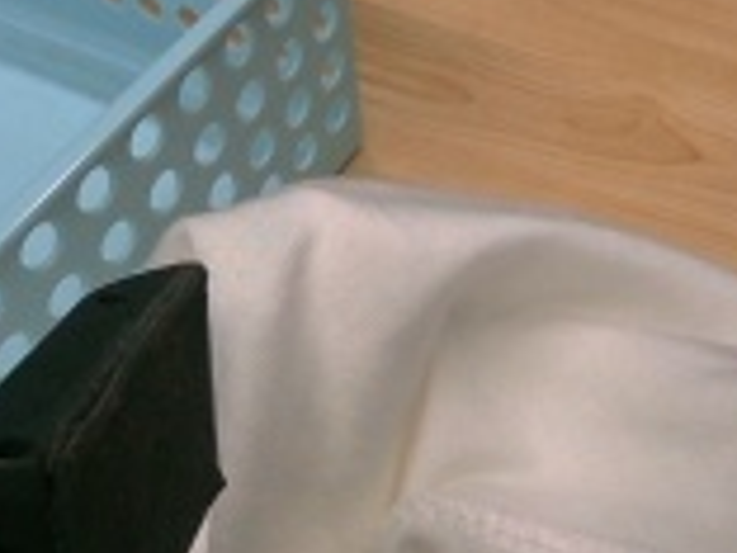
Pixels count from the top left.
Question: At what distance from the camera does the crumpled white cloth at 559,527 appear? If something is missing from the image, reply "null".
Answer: Approx. 117 millimeters.

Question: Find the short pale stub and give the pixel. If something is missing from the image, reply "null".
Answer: null

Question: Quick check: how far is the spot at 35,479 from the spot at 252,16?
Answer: Approx. 163 millimeters.

